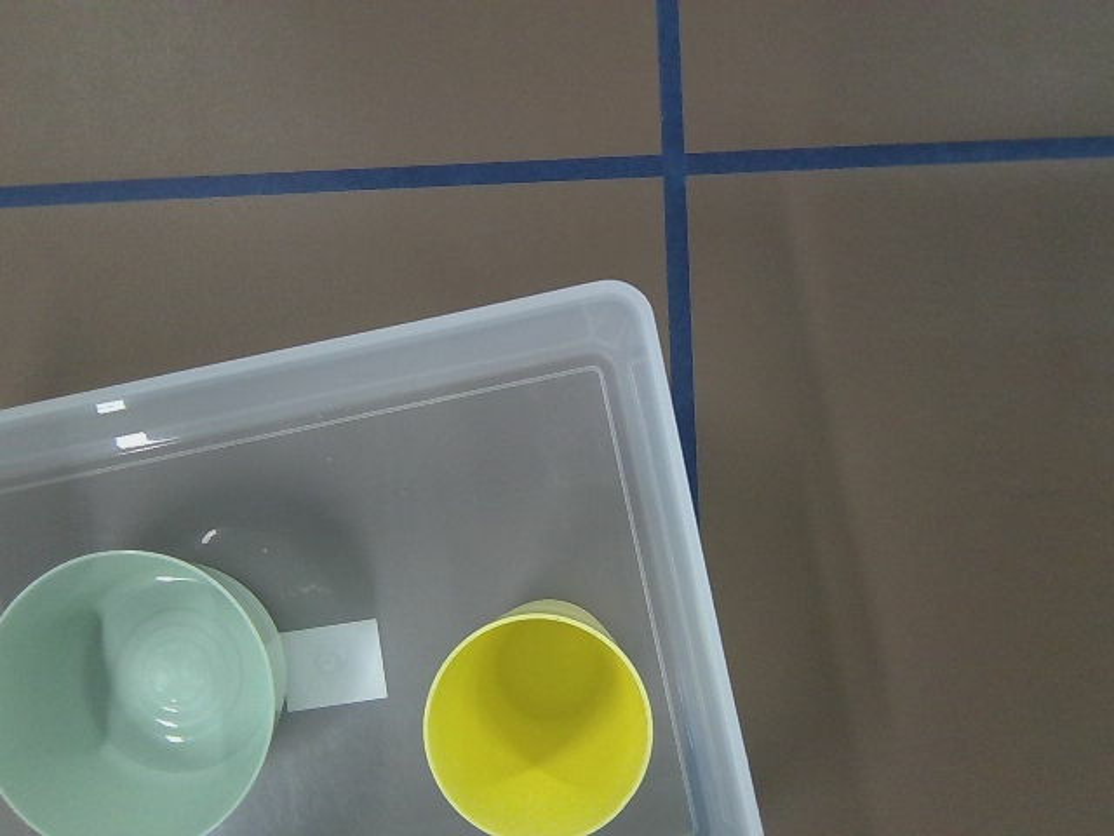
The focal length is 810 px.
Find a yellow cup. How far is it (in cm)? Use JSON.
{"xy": [542, 721], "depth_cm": 34.3}
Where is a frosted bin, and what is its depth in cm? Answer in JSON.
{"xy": [437, 505], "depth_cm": 35.8}
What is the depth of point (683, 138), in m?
0.362
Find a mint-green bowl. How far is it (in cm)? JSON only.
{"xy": [129, 688], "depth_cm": 35.0}
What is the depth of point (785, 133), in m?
0.361
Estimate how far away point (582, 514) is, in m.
0.356
